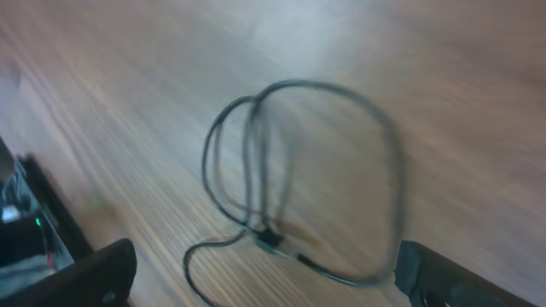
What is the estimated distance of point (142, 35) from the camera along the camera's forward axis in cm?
26.6

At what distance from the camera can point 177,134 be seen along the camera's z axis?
10.09 inches

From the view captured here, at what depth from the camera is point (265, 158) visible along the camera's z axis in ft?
0.682

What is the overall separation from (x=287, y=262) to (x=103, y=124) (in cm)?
26.5

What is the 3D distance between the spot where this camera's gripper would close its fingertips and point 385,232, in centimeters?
10.3

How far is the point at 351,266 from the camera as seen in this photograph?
0.599ft

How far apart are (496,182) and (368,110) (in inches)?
2.91

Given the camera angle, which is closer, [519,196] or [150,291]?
[519,196]

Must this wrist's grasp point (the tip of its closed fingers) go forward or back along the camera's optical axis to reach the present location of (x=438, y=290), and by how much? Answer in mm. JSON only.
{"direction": "back", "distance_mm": 20}

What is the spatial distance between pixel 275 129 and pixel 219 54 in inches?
3.06

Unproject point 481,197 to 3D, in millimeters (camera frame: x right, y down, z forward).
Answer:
(109, 23, 141)

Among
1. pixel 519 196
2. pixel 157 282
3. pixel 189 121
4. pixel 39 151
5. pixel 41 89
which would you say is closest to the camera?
pixel 519 196

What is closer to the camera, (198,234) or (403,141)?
(403,141)

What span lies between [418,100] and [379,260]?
0.328 ft

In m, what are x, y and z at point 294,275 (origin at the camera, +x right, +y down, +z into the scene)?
(0.018, 0.092, 0.207)

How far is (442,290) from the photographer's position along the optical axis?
73 millimetres

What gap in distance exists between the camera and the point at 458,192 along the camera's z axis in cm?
14.6

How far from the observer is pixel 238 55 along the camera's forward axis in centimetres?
21.0

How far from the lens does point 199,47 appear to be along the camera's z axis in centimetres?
23.0

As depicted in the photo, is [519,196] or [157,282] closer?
[519,196]

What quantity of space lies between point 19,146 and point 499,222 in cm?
65.3

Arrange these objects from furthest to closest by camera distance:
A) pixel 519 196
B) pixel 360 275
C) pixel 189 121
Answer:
1. pixel 189 121
2. pixel 360 275
3. pixel 519 196

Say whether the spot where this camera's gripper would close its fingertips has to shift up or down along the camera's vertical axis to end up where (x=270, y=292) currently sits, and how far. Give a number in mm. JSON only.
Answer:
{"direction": "down", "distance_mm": 78}

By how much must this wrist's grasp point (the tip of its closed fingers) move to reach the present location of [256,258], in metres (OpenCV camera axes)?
(-0.011, 0.052, 0.130)

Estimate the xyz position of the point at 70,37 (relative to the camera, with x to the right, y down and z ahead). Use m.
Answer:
(-0.248, -0.143, 0.340)

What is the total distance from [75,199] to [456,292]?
45.5 cm

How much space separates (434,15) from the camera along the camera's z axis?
0.143m
